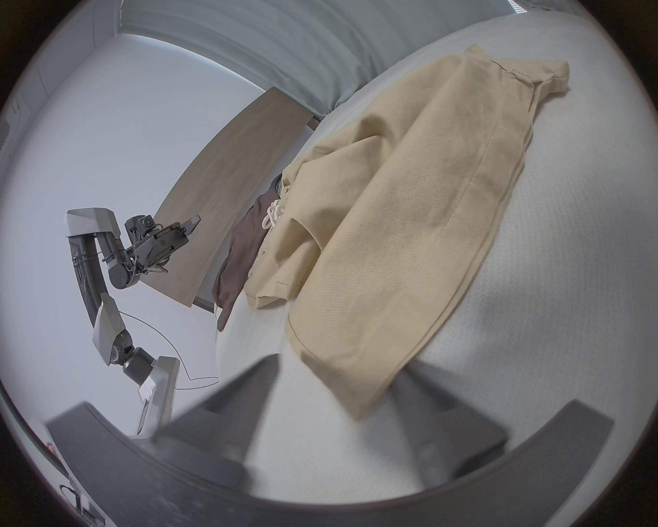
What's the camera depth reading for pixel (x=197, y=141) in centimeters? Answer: 78 centimeters
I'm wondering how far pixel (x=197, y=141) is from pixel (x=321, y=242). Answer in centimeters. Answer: 123 centimeters
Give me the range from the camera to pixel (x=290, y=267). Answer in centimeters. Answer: 17 centimeters
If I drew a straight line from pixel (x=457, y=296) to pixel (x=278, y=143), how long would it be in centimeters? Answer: 126 centimeters
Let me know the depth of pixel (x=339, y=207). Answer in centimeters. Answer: 12 centimeters
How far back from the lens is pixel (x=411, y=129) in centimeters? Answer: 8 centimeters
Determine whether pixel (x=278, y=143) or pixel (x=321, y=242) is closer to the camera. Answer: pixel (x=321, y=242)
